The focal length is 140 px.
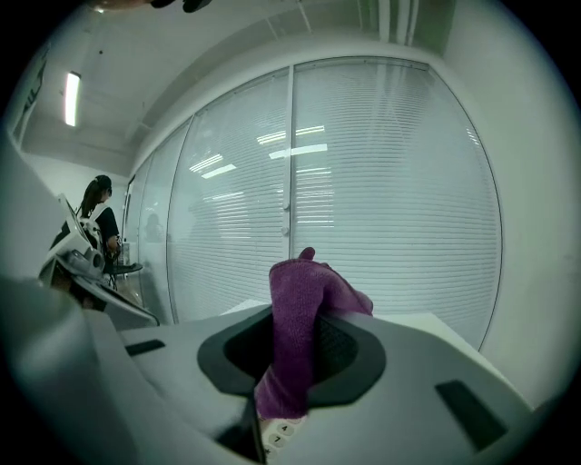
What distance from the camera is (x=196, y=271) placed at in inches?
30.93

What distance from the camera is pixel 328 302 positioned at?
99 mm

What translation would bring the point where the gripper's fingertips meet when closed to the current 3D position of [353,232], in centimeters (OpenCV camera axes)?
(25.6, -5.4, 41.7)

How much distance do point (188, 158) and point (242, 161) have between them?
2.210 feet

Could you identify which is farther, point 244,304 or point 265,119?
point 265,119

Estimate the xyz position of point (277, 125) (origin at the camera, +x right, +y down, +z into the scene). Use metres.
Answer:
(-0.081, -0.604, 0.659)

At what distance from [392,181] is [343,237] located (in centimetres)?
31.8

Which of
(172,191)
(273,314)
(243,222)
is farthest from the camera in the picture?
(172,191)

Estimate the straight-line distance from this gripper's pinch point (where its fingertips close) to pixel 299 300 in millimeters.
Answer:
21

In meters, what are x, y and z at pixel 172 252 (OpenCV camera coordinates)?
(-0.975, 0.161, 0.900)

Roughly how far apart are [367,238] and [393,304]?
0.999ft

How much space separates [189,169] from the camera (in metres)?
0.893

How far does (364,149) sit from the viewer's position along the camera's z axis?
51.2 cm

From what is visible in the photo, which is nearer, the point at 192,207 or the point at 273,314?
the point at 273,314

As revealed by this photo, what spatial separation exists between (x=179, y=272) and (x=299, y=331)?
1185 millimetres

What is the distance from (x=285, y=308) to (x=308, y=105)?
935 mm

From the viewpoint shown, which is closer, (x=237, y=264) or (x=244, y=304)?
(x=244, y=304)

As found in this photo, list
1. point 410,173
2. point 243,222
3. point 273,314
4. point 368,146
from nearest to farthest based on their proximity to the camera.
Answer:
1. point 273,314
2. point 410,173
3. point 368,146
4. point 243,222

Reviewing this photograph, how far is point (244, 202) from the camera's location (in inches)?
27.03

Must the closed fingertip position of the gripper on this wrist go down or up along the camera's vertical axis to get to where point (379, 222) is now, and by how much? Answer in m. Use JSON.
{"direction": "up", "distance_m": 0.090}

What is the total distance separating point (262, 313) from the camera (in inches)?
3.47

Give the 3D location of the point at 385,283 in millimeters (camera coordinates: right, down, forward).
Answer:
(376, 207, 469)

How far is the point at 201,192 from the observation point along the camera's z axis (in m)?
0.810

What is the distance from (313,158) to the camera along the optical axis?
588 millimetres

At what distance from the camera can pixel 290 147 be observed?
0.617 metres

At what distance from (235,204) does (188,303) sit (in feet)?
2.753

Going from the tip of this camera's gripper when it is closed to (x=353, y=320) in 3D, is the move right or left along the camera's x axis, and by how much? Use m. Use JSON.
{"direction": "right", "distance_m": 0.045}
